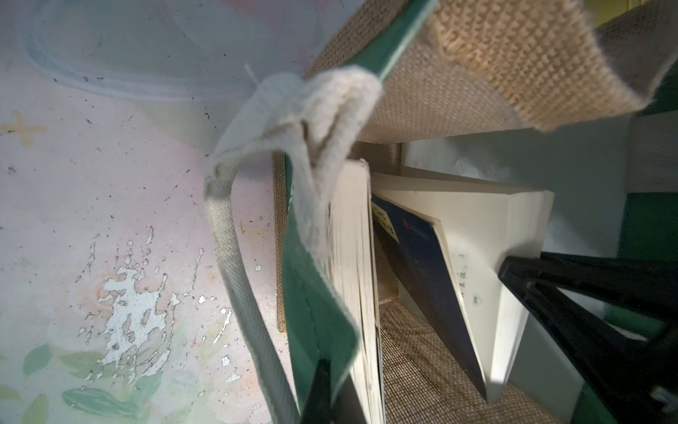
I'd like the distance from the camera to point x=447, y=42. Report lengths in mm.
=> approximately 65 millimetres
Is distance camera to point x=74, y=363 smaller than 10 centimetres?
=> no
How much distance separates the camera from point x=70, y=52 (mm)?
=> approximately 180 millimetres
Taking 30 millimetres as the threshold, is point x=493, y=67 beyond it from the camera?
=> yes
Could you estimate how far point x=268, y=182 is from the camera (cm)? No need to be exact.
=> approximately 25 centimetres
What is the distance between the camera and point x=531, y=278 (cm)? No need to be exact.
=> approximately 12 centimetres
